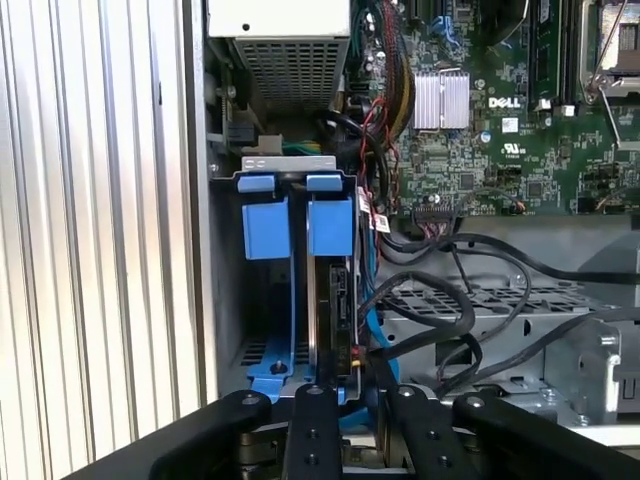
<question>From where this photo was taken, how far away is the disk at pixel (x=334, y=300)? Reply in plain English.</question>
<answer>The camera sees the disk at pixel (x=334, y=300) at a depth of 8 inches.</answer>
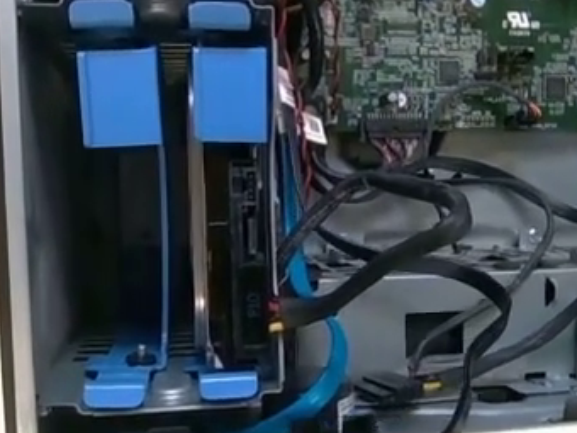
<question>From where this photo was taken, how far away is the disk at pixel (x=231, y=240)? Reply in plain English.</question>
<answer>The camera sees the disk at pixel (x=231, y=240) at a depth of 8 inches.</answer>
